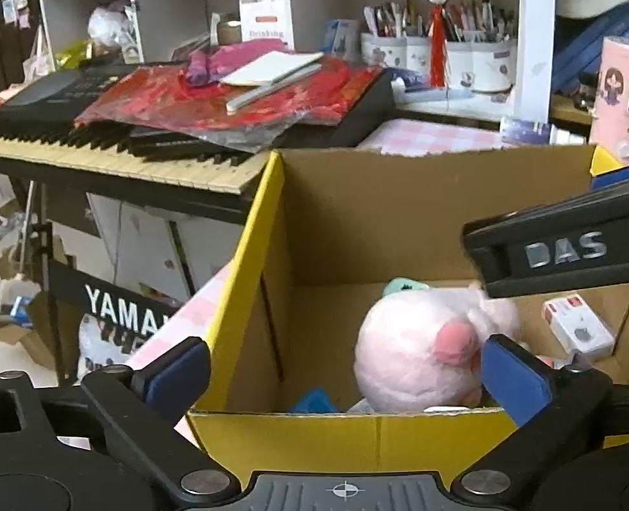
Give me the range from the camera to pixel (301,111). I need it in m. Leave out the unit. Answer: 0.568
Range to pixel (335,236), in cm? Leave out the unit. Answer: 35.1
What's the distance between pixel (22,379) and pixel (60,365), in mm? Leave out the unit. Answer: 1365
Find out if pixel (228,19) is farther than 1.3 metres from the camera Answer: nope
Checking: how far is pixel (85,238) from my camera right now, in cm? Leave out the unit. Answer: 187.7
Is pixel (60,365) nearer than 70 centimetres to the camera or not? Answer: nope
